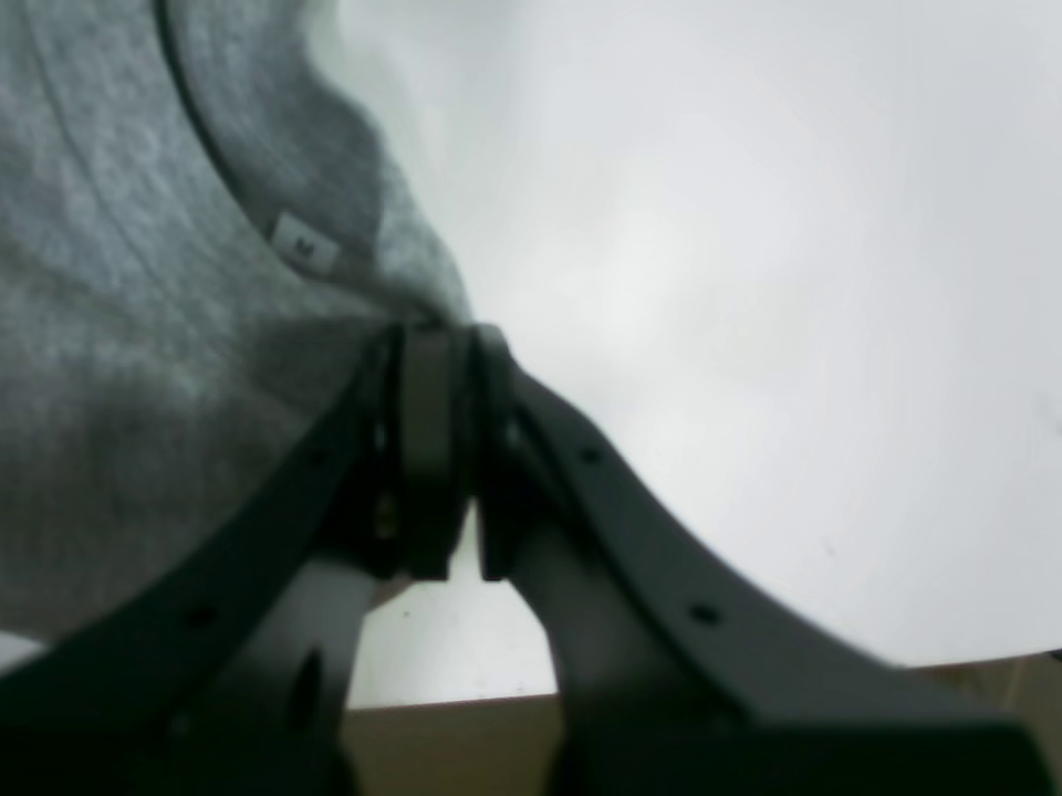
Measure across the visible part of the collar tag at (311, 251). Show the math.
Real span ≈ 1.4 cm
Opposite edges: (274, 229), (334, 265)
Apparent span = sqrt((334 - 274)^2 + (265 - 229)^2) = 70 px
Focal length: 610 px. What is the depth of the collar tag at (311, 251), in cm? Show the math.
Depth = focal length * real span / apparent span = 610 * 1.4 / 70 = 12.2 cm
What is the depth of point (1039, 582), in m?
0.214
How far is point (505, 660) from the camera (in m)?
0.176
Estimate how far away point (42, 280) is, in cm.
11.7
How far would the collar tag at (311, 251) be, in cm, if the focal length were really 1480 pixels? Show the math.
Depth = focal length * real span / apparent span = 1480 * 1.4 / 70 = 29.6 cm
